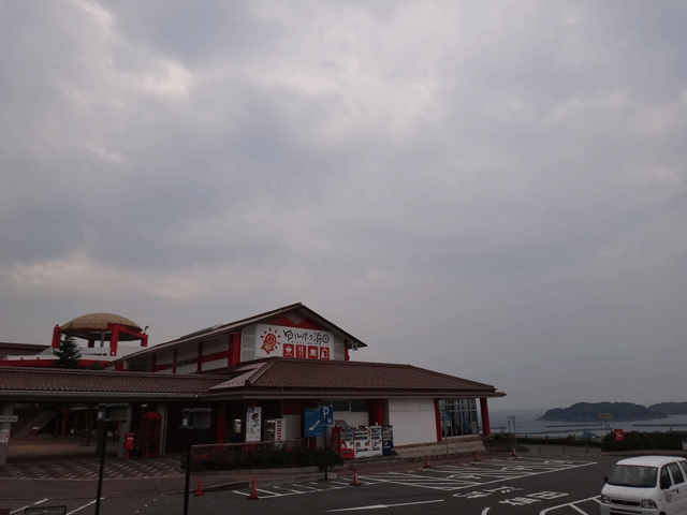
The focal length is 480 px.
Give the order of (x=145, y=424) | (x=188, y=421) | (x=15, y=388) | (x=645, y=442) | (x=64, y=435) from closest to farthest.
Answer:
(x=188, y=421), (x=15, y=388), (x=145, y=424), (x=645, y=442), (x=64, y=435)

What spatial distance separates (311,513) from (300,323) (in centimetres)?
2320

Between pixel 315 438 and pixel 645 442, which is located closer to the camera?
pixel 315 438

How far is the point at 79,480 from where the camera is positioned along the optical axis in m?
19.2

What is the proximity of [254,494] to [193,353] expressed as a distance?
23.4 metres

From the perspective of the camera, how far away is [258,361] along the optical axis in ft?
99.8

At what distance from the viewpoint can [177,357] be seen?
40156 mm

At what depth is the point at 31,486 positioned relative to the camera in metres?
17.5

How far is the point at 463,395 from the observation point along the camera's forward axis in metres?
33.8

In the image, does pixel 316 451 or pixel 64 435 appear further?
pixel 64 435

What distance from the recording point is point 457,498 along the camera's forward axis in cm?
1567

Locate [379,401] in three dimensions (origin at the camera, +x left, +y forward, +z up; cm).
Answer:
(-225, 2989, -902)

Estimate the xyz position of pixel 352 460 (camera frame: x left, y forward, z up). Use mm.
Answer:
(-487, 25562, -10865)

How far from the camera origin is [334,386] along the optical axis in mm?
26797

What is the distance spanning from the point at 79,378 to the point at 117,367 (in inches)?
1146

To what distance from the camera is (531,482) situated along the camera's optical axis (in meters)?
19.1

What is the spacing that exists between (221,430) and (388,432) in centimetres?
955

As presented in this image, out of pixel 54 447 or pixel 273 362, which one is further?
pixel 54 447

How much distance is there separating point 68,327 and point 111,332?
549 cm

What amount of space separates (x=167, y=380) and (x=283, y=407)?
7284 mm

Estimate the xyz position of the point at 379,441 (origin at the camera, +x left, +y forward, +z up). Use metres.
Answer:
(-2.06, 27.38, -10.53)

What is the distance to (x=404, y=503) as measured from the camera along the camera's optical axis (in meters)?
14.8

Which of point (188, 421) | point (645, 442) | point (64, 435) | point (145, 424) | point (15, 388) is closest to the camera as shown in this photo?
point (188, 421)
